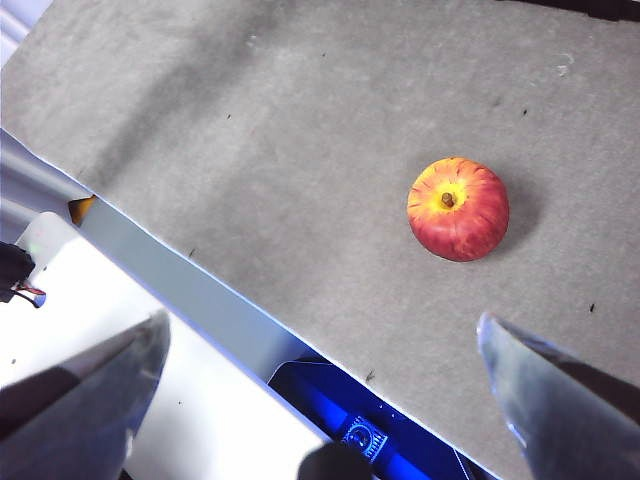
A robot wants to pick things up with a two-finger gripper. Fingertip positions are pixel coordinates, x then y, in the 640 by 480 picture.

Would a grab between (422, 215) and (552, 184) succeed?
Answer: No

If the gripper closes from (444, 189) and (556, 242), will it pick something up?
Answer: No

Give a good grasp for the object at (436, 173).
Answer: [[398, 232], [523, 197]]

